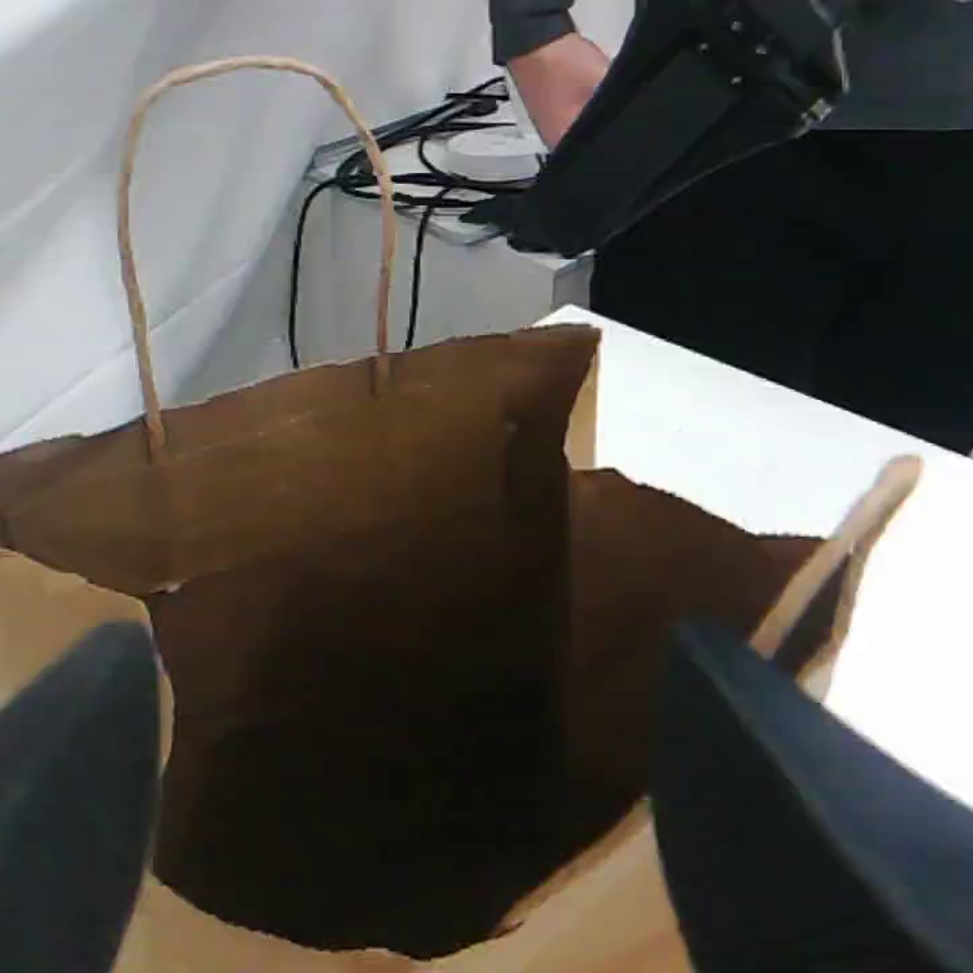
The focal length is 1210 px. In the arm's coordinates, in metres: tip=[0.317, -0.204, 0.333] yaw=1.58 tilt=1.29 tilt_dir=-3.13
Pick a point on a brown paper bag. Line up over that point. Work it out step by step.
Brown paper bag: at (412, 589)
Going straight down, the gripper lands: below the image
Offset right in the image ≈ 0.005 m
Offset up in the image ≈ 0.239 m
Image right, in the arm's axes = (cos(yaw), sin(yaw)) = (cos(1.58), sin(1.58)) = (-0.009, 1.000)
Image up, in the arm's axes = (-sin(yaw), cos(yaw)) = (-1.000, -0.009)
Move = offset right * image right + offset up * image up = 0.005 * (-0.009, 1.000) + 0.239 * (-1.000, -0.009) = (-0.239, 0.003) m
New position = tip + move = (0.317, -0.204) + (-0.239, 0.003) = (0.078, -0.201) m
Distance to move = sqrt((-0.239)^2 + 0.003^2) = 0.239 m
Already lined up (within 0.02 m)? 0.239 >= 0.02, so no
